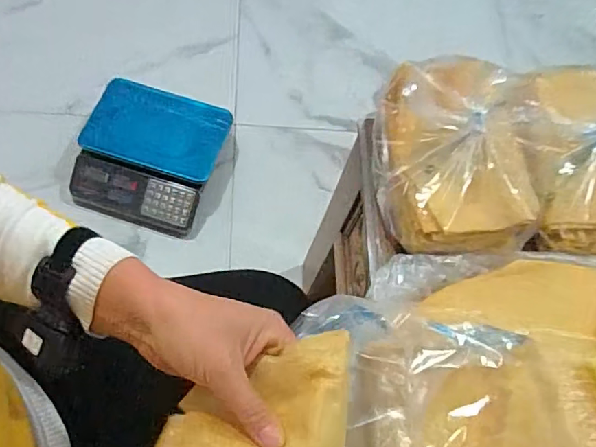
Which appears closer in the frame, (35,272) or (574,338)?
(35,272)

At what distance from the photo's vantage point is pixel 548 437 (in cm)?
51.9

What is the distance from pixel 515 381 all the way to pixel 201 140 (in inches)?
36.95

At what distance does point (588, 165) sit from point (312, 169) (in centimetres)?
76.6

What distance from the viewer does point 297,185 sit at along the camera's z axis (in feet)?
4.722

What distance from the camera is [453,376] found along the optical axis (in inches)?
20.30

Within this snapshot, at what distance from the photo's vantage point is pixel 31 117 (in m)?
1.391

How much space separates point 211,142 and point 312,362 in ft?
3.242

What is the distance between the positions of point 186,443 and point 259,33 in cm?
147.2

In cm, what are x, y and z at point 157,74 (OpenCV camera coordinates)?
(-40.7, -42.1, 151.2)

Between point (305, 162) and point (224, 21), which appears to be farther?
point (224, 21)

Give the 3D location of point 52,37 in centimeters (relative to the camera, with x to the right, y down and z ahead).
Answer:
(-75.9, -57.0, 159.0)

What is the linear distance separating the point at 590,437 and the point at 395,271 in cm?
27.0

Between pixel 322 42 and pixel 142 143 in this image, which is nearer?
pixel 142 143

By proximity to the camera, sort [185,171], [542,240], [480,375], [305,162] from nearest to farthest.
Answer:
1. [480,375]
2. [542,240]
3. [185,171]
4. [305,162]

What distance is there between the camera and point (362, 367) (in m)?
0.515

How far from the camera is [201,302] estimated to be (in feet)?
1.204

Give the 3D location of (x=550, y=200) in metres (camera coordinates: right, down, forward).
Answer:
(0.315, -0.023, 0.744)

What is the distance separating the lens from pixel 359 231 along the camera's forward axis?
0.869 meters

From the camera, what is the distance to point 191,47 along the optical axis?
159.3cm

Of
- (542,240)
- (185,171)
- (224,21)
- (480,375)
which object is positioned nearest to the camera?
(480,375)

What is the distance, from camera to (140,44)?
1610 mm

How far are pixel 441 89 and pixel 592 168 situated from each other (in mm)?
214
